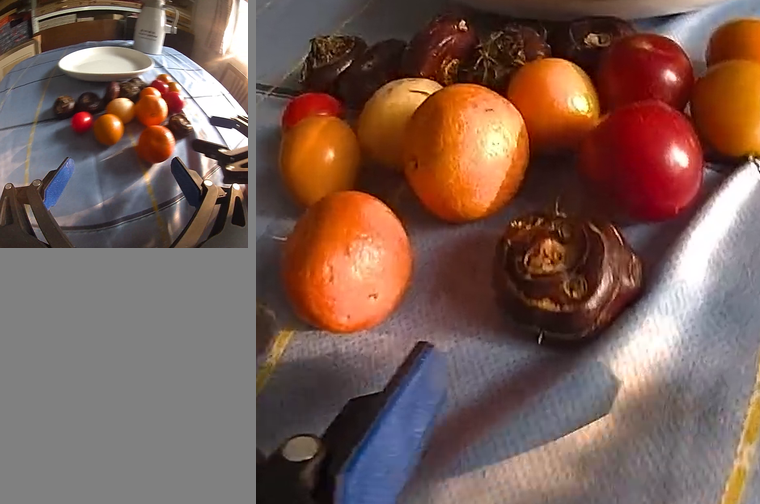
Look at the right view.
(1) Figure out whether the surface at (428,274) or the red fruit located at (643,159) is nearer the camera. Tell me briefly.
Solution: It looks like the red fruit located at (643,159) is nearer.
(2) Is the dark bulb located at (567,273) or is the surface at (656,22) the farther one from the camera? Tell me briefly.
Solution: The surface at (656,22), by depth.
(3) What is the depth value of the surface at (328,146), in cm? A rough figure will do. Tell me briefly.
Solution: 19 centimetres, roughly.
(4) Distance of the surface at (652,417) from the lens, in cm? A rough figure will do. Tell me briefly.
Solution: It's 13 centimetres away.
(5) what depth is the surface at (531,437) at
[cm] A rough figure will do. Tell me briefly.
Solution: The depth is 13 centimetres.
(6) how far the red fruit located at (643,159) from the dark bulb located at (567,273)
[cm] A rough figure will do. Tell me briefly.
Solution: They're about 4 centimetres apart.
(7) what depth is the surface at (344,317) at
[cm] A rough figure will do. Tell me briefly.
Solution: 14 centimetres, roughly.
